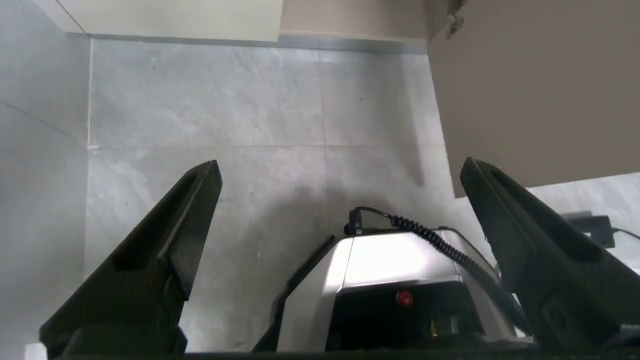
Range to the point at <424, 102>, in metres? Close to 0.90 metres.
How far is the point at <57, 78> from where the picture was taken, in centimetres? Somewhere near 61 centimetres.
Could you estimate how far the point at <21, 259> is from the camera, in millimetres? Depth: 513 millimetres.
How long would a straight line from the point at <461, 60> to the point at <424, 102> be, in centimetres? Approximately 21 centimetres.
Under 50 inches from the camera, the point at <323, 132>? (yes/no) Yes.
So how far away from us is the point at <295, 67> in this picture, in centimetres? The point at <295, 67> sits about 84 centimetres away.
